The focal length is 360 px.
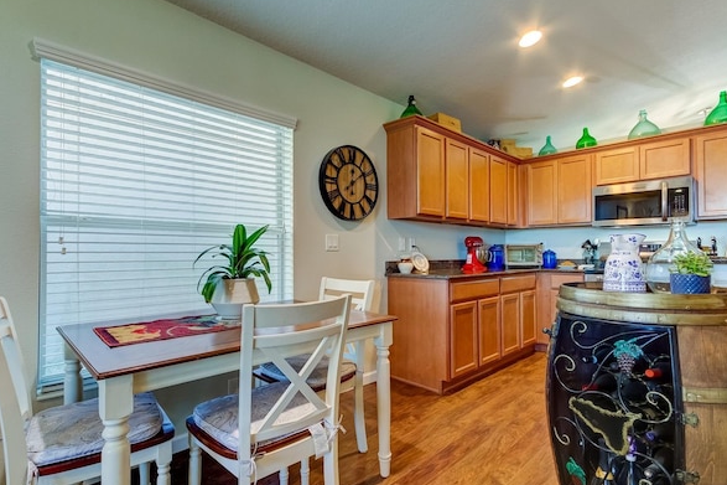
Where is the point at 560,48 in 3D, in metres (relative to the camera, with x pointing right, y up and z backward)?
(1.30, 1.28, -2.38)

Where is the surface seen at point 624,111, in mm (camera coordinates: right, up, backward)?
(2525, 1271, -3501)

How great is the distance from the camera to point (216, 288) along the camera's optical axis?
1593 millimetres

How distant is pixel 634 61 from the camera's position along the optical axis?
2.56 metres

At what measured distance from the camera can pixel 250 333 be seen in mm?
1087

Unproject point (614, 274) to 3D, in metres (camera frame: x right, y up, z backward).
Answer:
(0.88, -0.11, -1.28)

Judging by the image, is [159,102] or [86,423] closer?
[86,423]

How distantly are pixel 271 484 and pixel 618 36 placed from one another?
320 cm

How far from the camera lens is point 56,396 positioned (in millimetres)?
1575

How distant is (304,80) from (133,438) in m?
2.28

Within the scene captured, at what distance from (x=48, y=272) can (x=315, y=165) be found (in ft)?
5.28

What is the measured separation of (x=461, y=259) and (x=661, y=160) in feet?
6.68

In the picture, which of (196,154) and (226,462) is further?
(196,154)

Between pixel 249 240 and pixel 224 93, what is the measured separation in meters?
1.06

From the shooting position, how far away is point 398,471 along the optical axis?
174 cm

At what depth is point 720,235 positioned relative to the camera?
10.9ft

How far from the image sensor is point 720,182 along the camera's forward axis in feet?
10.3

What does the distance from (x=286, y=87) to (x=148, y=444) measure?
2.14m

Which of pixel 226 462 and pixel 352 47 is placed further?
pixel 352 47

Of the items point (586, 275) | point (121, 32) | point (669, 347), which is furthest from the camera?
point (586, 275)

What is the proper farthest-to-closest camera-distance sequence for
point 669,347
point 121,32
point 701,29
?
1. point 701,29
2. point 121,32
3. point 669,347

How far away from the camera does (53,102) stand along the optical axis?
158cm

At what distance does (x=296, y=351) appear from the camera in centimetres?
124
